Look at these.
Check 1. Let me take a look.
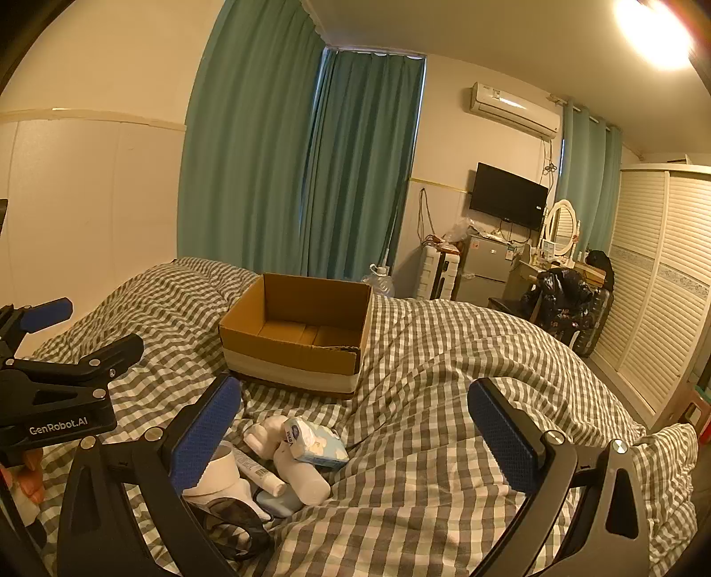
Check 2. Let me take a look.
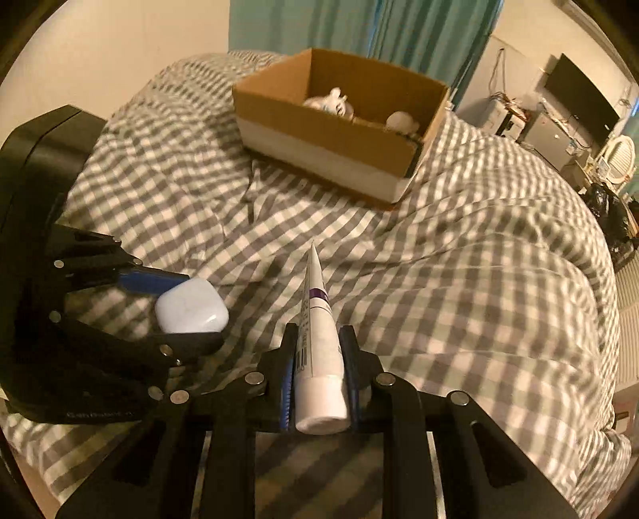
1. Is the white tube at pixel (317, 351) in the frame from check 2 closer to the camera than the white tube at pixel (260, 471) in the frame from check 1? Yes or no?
Yes
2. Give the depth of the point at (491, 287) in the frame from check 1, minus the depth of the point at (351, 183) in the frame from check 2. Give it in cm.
175.5
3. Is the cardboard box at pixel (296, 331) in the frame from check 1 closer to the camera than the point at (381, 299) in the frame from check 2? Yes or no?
No
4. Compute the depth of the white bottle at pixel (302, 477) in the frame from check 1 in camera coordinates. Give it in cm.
22.6
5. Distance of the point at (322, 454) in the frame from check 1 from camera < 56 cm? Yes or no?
Yes
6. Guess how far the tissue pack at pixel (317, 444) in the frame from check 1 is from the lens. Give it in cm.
26.0
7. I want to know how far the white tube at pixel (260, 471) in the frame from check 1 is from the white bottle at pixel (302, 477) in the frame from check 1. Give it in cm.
4.7
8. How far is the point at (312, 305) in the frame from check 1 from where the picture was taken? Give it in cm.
55.1
